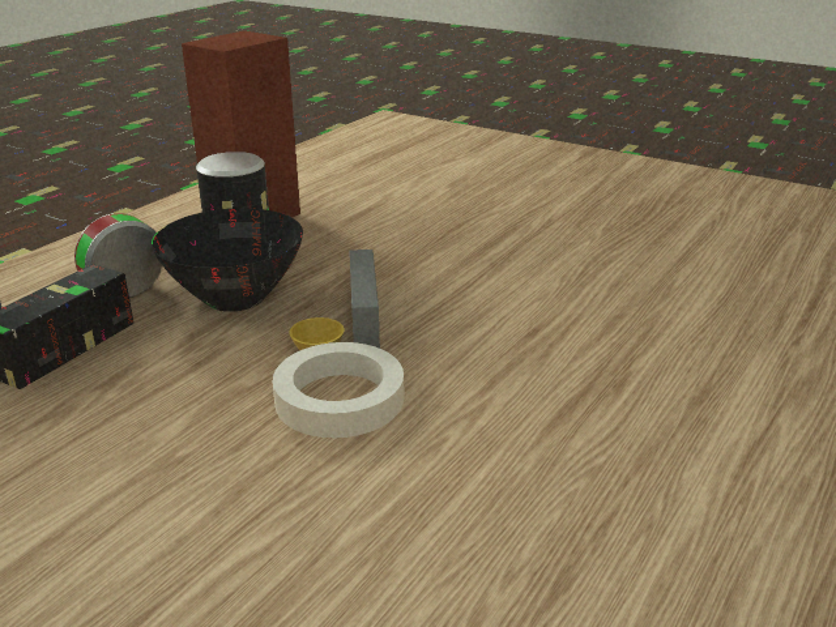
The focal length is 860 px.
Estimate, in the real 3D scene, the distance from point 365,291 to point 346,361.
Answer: 3 inches.
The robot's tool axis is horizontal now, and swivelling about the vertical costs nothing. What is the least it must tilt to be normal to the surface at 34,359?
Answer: 0°.
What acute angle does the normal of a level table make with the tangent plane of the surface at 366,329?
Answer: 0°.
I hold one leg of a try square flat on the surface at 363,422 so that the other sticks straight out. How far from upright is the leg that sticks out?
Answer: 90°.
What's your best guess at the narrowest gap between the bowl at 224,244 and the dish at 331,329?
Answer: 2 inches.
